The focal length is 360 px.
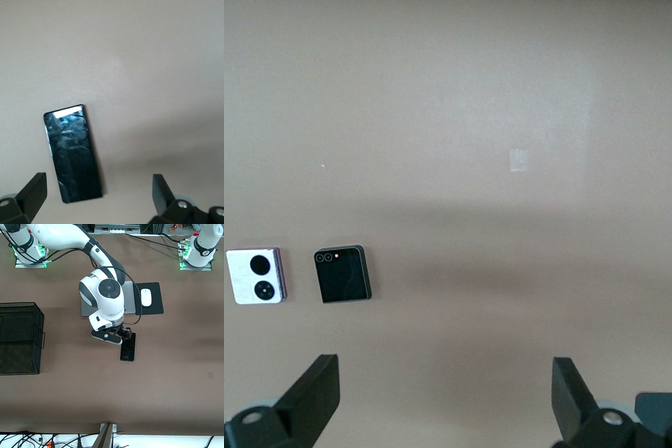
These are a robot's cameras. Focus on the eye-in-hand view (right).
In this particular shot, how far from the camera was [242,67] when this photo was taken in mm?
515

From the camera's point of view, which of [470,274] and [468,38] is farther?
[470,274]

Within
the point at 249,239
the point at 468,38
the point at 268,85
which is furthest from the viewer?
the point at 249,239

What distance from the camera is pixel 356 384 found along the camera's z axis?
590mm

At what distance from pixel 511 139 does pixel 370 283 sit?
0.296 metres

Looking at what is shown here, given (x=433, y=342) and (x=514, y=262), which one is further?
(x=433, y=342)

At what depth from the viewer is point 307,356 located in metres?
0.591

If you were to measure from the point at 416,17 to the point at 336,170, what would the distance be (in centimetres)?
23.3

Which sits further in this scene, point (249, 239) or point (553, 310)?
point (249, 239)

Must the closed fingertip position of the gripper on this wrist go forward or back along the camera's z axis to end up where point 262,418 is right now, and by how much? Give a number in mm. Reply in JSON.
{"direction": "back", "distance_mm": 55}

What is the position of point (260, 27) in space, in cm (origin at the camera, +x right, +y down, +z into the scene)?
(-25.1, -26.5, 50.2)

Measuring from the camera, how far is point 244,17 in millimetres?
502

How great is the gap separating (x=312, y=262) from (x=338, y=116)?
220 mm

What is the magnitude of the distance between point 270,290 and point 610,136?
1.779 feet

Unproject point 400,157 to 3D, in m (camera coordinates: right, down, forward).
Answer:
(-0.066, -0.094, 0.514)

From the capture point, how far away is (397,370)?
0.577 m

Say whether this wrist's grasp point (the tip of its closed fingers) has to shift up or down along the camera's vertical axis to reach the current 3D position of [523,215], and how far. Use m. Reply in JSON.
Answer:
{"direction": "up", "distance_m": 0.077}

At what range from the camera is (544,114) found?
1.576 ft

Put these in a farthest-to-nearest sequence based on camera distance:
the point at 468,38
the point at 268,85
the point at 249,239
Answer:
the point at 249,239
the point at 268,85
the point at 468,38

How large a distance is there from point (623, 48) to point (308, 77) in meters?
0.422

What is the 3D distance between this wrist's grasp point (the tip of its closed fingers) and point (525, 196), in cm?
37.1

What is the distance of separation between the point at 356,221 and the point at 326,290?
116mm

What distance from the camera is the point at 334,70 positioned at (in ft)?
1.645

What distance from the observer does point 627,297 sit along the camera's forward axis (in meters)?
0.513

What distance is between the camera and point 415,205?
525mm

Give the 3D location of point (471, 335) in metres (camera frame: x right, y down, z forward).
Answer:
(0.037, 0.171, 0.552)

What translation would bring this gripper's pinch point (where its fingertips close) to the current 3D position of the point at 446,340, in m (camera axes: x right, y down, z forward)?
(-0.001, 0.117, 0.394)
